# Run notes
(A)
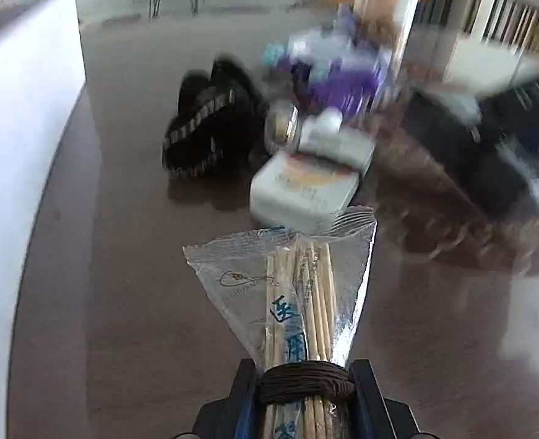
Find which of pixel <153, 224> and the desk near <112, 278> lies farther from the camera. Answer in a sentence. Comparing how far pixel <153, 224> and the desk near <112, 278> are from the camera, the farther is pixel <153, 224>.
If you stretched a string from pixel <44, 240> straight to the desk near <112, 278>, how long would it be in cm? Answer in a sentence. Pixel <44, 240> and the desk near <112, 278> sit about 5.6 centimetres from each other.
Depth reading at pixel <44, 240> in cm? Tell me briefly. Along the camera's viewing axis, pixel <44, 240> is 19.0 centimetres out.
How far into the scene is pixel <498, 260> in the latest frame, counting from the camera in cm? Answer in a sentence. Pixel <498, 260> in the latest frame lies at roughly 19.9 centimetres from the camera.
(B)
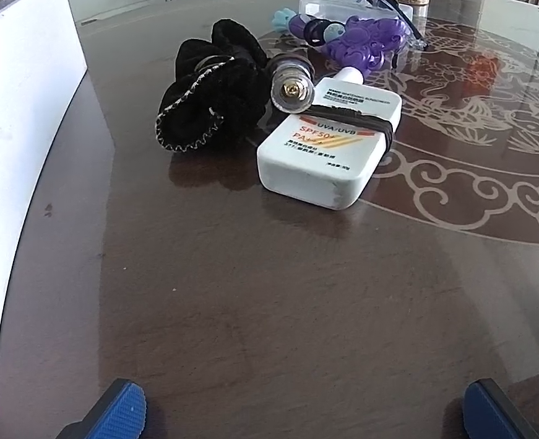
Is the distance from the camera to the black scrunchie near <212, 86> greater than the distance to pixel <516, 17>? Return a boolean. False
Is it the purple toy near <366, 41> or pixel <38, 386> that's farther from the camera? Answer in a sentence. In this photo, of the purple toy near <366, 41> and pixel <38, 386>, the more distant one is the purple toy near <366, 41>.
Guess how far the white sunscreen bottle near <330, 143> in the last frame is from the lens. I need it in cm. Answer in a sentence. Along the camera's viewing axis, the white sunscreen bottle near <330, 143> in the last frame is 17.0 centimetres out.
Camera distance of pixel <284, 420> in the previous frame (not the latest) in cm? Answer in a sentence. The photo places pixel <284, 420> in the previous frame (not the latest) at a depth of 9.0 centimetres.
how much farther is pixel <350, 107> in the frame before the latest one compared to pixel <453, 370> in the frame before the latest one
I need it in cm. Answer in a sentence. Seen from the camera, pixel <350, 107> in the frame before the latest one lies further off than pixel <453, 370> in the frame before the latest one by about 13.0 centimetres.
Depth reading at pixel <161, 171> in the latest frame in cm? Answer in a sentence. The distance between the camera and pixel <161, 171> in the latest frame comes out to 19.3 centimetres.
